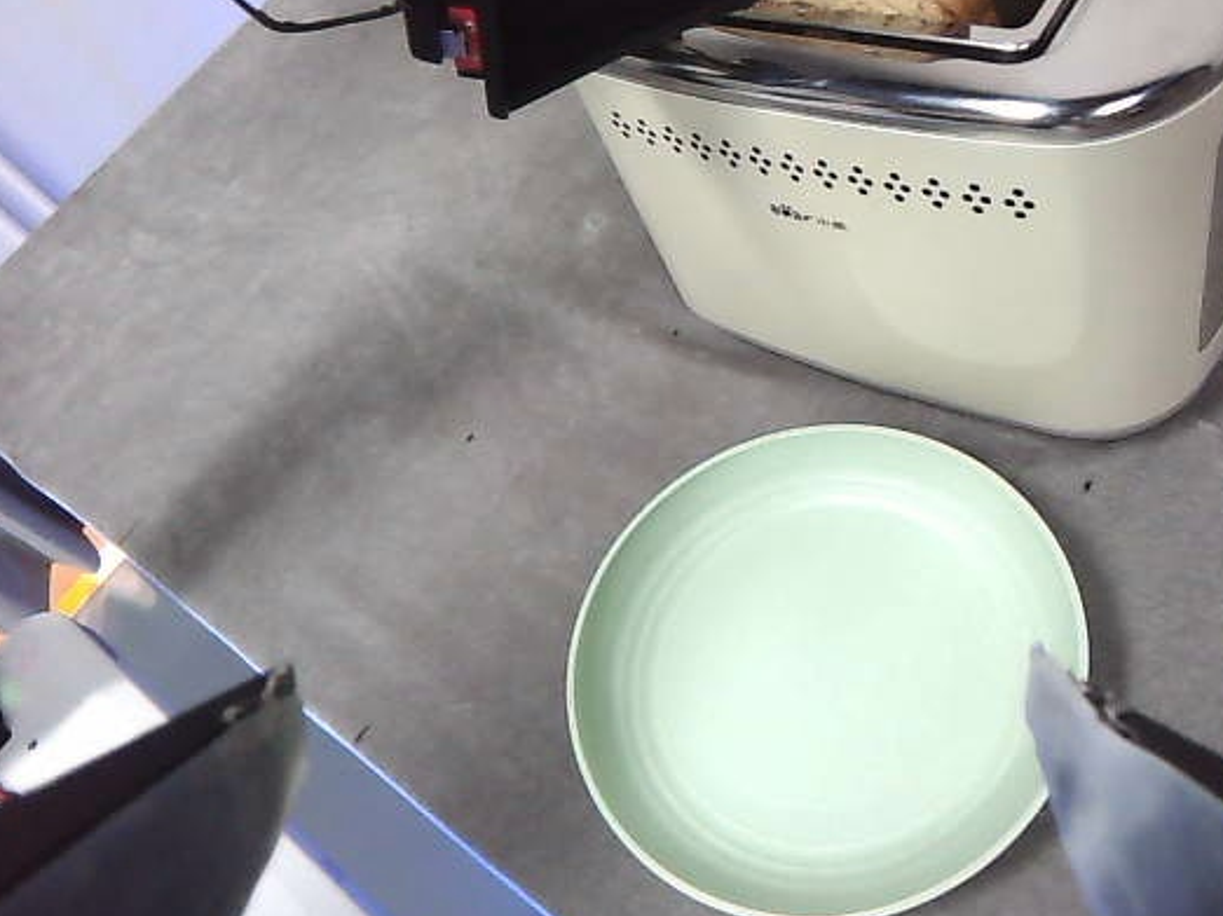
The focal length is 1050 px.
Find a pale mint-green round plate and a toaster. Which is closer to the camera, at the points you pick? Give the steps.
Pale mint-green round plate: pixel (807, 633), depth ≈ 42.8 cm
Toaster: pixel (1010, 219), depth ≈ 32.7 cm
Compare the depths: 32.7 < 42.8
Closer: toaster
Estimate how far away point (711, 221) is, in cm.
42.4
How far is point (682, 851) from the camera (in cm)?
39.6
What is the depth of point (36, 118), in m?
1.246
